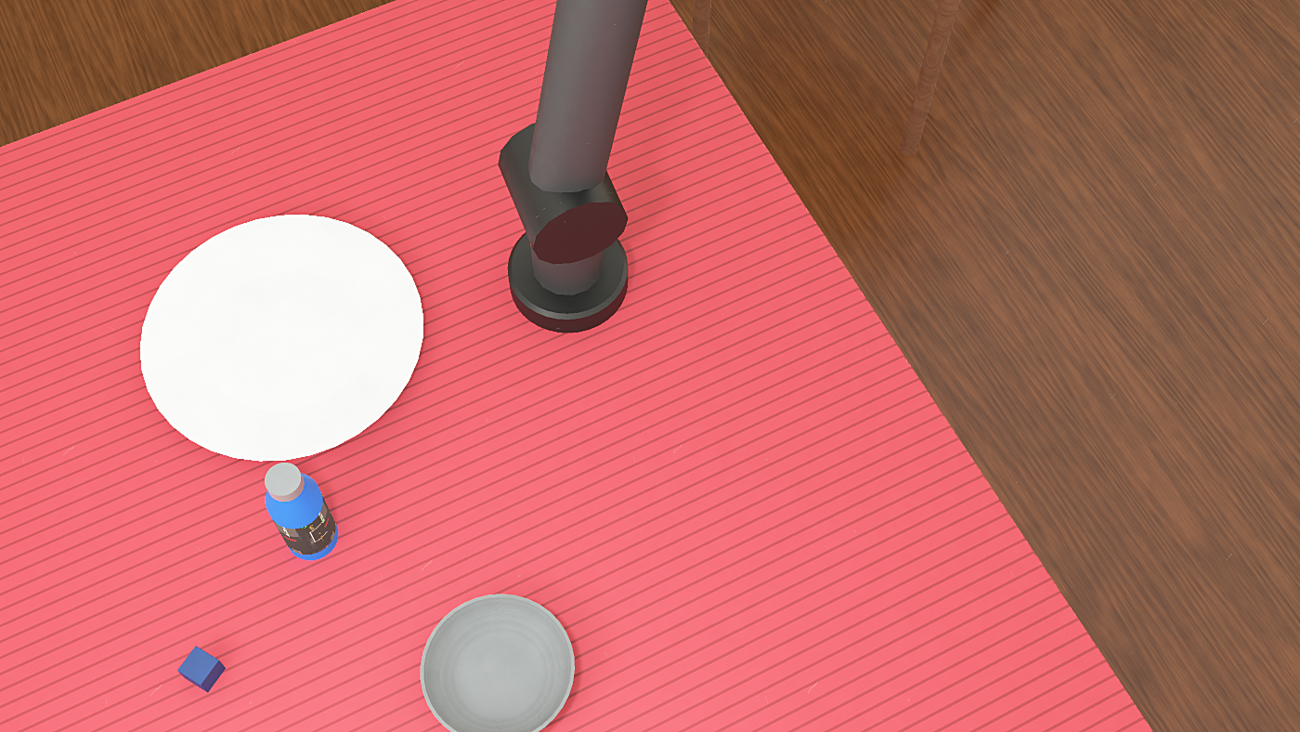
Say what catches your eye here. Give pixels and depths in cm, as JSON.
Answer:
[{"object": "block", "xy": [201, 669], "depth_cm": 127.1}, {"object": "bowl", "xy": [497, 666], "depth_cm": 129.7}]

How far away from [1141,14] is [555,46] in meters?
1.704

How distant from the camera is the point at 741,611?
4.353 ft

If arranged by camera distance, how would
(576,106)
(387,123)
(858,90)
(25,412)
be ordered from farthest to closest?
(858,90)
(387,123)
(25,412)
(576,106)

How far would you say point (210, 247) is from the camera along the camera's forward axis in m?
1.476

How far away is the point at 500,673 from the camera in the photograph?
4.247 feet

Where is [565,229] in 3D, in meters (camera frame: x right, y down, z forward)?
(-0.073, -0.119, 1.303)

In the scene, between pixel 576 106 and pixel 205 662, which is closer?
pixel 576 106

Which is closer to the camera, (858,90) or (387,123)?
(387,123)

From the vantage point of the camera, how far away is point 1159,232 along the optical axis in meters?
2.348

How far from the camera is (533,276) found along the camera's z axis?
144.4 cm

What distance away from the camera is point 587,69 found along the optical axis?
1.154 metres

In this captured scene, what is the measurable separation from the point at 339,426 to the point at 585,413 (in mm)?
230

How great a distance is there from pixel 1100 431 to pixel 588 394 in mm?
1050

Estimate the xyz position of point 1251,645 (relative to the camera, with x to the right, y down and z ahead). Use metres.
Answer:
(0.821, 0.381, 2.040)

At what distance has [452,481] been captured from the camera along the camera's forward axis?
54.38 inches

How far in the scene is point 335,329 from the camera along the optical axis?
144.9 cm

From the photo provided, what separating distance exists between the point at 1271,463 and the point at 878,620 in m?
1.098
